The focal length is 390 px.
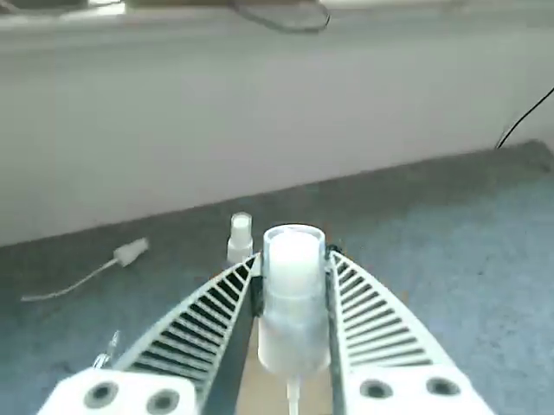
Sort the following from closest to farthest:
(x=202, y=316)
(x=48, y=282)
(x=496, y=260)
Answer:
(x=202, y=316) < (x=48, y=282) < (x=496, y=260)

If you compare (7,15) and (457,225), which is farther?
(457,225)

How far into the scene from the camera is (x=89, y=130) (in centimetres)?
43.8

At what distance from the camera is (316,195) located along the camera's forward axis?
58.3cm

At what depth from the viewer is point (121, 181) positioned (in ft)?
1.619

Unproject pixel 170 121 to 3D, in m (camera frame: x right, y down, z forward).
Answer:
(-0.126, -0.102, 0.465)

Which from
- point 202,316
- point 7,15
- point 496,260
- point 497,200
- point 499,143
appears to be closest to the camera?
point 202,316

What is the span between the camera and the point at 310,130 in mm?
546

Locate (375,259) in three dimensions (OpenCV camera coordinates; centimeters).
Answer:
(12.6, 6.7, 49.8)

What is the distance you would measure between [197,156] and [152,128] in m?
0.069

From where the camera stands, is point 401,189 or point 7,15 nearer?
point 7,15

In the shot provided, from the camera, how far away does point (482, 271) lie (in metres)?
0.490

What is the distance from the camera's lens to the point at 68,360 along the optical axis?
0.392 meters

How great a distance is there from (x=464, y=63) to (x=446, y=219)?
0.737ft

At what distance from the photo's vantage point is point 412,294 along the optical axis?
46.2 cm

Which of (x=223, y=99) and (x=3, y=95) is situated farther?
(x=223, y=99)

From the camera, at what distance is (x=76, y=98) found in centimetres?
41.2

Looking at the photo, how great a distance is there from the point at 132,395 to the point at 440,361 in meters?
0.062

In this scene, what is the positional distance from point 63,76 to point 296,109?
0.269 m

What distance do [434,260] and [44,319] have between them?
46.2 centimetres

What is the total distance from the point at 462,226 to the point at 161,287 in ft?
1.344

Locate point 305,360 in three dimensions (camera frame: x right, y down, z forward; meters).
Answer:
(0.010, 0.051, 0.130)

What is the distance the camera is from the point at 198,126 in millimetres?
482
